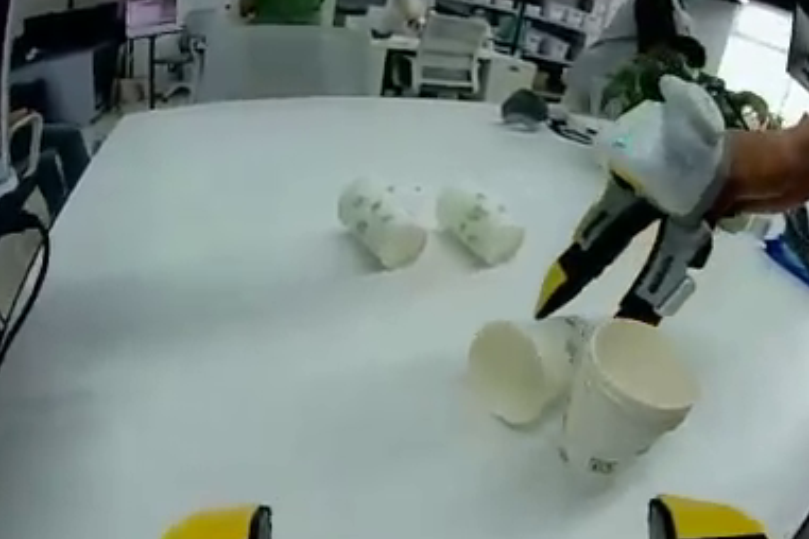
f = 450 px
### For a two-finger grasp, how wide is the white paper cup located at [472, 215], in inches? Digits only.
2

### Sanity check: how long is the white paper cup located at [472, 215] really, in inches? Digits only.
4

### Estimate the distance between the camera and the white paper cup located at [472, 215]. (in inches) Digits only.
19

